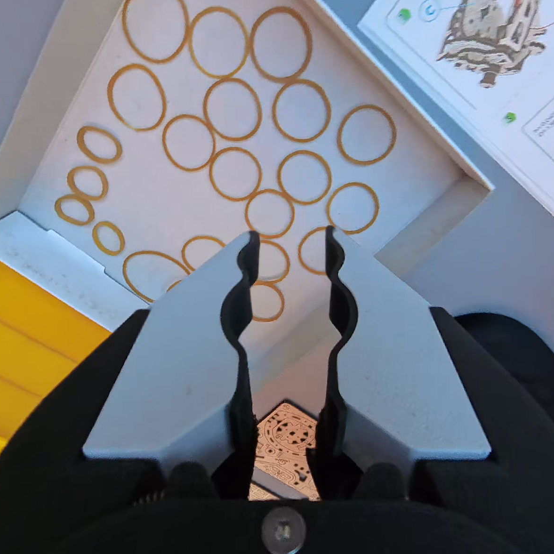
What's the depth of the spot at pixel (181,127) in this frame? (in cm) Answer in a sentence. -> The range from the camera to the spot at pixel (181,127) is 18.8 centimeters.
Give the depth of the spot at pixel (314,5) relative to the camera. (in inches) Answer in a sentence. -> Seen from the camera, the spot at pixel (314,5) lies at a depth of 5.4 inches.
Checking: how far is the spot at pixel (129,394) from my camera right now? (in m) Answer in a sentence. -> The spot at pixel (129,394) appears at a camera distance of 0.076 meters.
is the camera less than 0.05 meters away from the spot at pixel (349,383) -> No.
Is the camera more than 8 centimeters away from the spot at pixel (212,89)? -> Yes.
